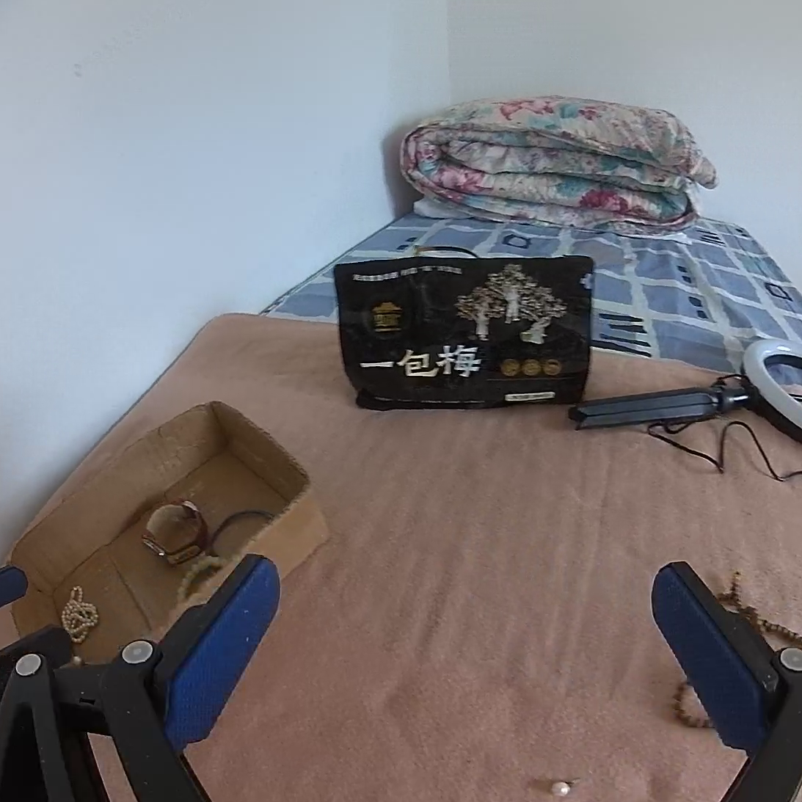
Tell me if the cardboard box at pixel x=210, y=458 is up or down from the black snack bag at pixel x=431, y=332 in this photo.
Down.
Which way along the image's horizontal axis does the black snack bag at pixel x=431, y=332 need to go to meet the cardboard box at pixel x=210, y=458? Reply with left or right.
Left.
